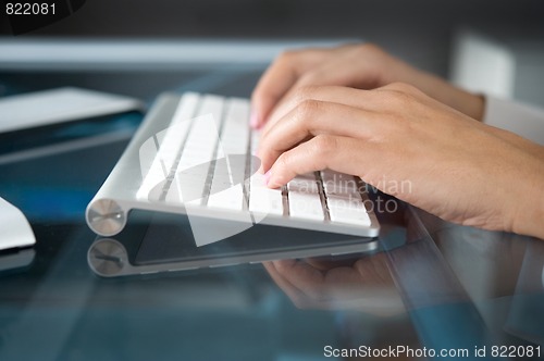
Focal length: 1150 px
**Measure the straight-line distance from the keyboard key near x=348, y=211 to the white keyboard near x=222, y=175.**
6.4 centimeters

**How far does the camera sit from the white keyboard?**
55.1 centimeters

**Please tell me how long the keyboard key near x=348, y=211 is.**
2.1 centimeters

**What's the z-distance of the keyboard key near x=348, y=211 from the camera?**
53.1 centimeters

